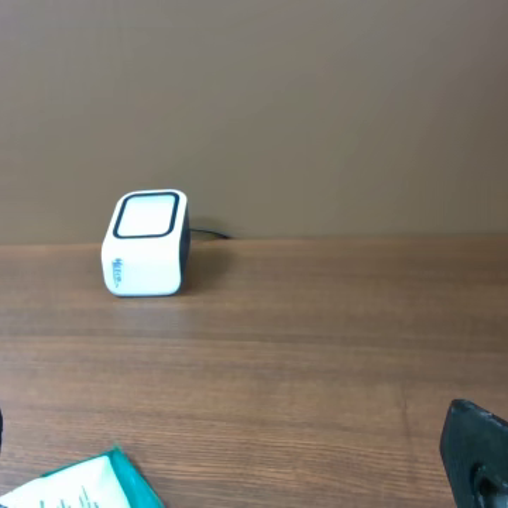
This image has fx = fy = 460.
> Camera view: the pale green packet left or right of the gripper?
That's left.
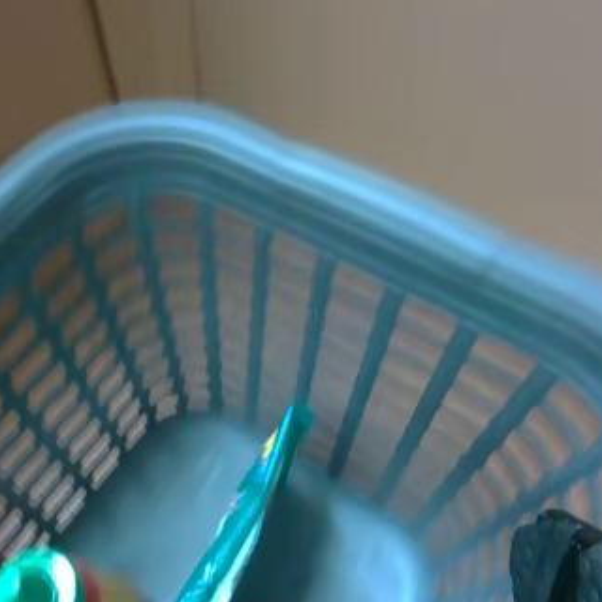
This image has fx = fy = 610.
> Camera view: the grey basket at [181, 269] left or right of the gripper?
That's left.
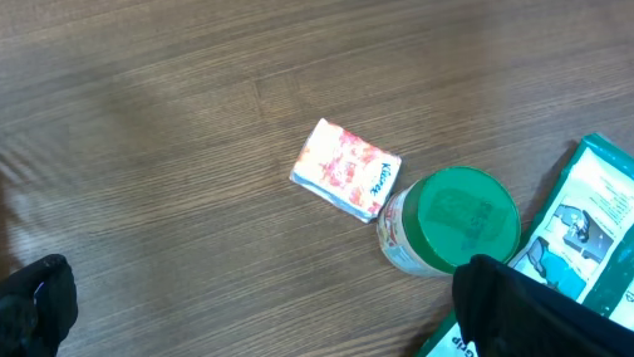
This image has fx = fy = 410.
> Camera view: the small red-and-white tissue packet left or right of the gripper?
That's right.
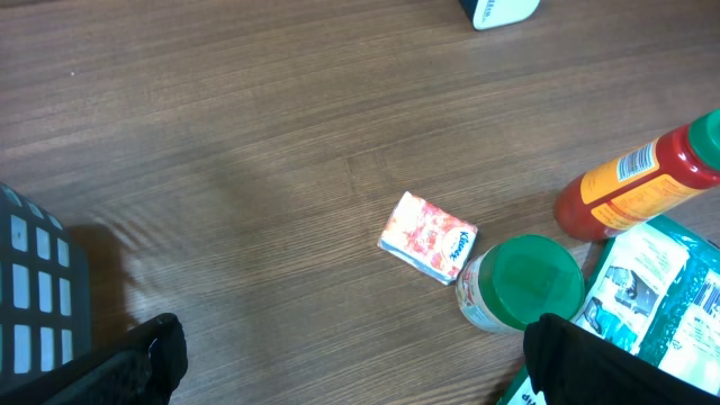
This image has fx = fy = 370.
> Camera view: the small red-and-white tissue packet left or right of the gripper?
That's right.
